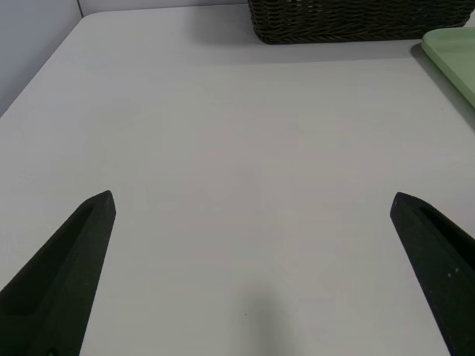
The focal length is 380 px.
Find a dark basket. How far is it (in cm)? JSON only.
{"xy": [289, 21], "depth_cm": 41.2}
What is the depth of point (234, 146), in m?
0.303
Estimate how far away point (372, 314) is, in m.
0.193
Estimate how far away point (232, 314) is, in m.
0.198
